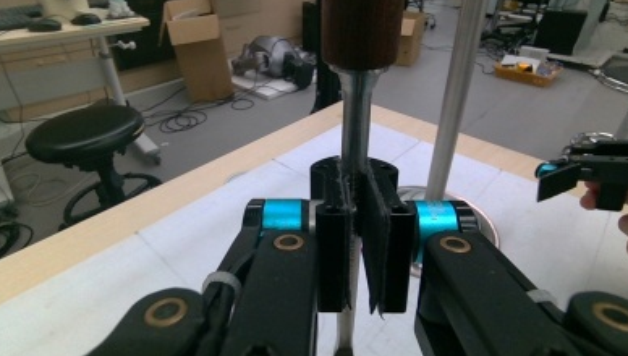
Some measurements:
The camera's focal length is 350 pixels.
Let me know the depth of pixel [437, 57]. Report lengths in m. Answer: 3.062 m.
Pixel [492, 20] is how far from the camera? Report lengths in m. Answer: 3.429 m.
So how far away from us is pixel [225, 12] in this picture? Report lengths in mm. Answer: 2634 mm.
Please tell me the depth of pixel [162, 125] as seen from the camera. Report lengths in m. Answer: 1.992 m.
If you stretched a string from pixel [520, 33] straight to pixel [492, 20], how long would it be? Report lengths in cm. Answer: 30.4 cm.
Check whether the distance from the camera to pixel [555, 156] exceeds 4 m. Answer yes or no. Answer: No.
